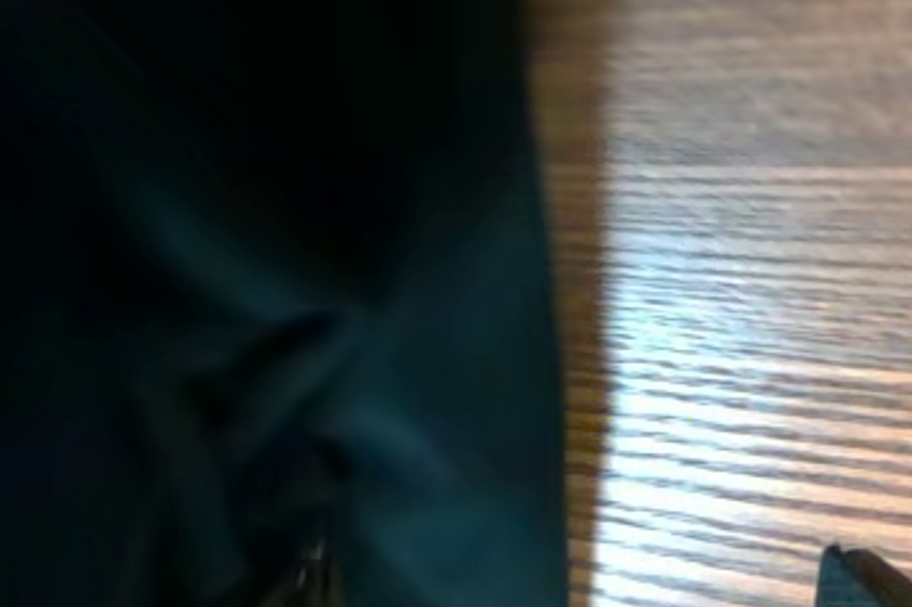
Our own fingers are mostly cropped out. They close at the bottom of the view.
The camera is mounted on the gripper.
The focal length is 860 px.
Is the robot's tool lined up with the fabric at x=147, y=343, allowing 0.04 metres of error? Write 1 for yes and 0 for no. 0
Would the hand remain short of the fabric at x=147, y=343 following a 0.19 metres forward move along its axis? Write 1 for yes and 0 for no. 0
